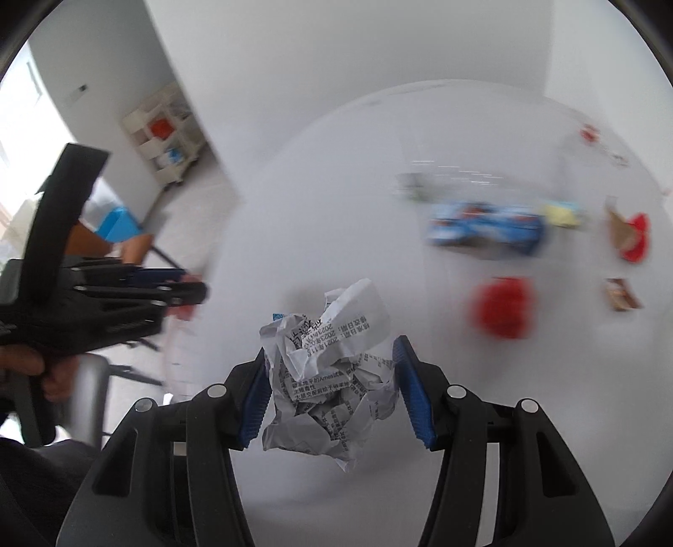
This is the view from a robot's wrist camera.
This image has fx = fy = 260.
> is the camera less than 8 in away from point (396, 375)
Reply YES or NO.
YES
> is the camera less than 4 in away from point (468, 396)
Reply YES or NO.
YES
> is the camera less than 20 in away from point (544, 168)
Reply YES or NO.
YES
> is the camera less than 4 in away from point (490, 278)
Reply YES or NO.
NO
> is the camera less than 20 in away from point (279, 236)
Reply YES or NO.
YES
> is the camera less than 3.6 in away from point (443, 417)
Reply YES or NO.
YES
